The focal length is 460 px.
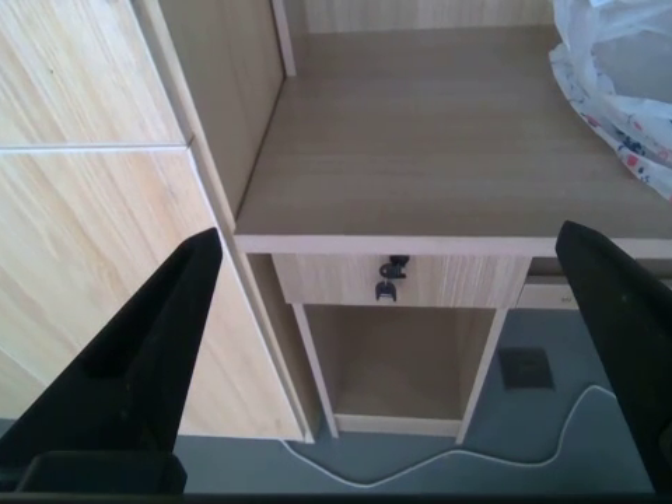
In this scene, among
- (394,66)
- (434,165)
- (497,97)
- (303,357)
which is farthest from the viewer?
(303,357)

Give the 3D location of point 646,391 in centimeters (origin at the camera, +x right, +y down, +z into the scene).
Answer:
(6.3, 2.8, 9.1)

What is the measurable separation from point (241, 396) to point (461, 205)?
1.784 ft

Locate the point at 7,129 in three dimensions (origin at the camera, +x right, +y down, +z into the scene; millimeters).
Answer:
(-290, -108, 409)

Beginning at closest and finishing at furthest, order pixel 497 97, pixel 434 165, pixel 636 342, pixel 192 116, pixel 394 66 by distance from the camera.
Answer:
1. pixel 636 342
2. pixel 192 116
3. pixel 434 165
4. pixel 497 97
5. pixel 394 66

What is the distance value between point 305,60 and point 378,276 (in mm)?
381

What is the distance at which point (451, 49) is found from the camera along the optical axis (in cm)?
69.6

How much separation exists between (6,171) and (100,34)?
0.202 meters

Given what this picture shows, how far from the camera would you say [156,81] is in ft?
1.172

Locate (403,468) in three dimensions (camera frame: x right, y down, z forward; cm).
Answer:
(14.9, 47.4, 98.9)

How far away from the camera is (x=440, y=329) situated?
1036 millimetres

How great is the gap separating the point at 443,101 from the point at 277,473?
2.759 ft

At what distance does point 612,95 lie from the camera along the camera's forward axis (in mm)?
465

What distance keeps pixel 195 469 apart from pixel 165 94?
927 millimetres

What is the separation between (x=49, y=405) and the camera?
7.7 centimetres

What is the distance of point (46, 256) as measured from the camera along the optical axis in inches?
21.50

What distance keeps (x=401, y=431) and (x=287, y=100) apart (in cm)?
74.8

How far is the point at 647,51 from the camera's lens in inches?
23.02

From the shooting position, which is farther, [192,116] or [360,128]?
[360,128]

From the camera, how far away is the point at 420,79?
651mm

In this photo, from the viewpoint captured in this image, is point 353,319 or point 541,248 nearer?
point 541,248

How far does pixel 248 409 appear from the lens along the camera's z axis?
2.812ft
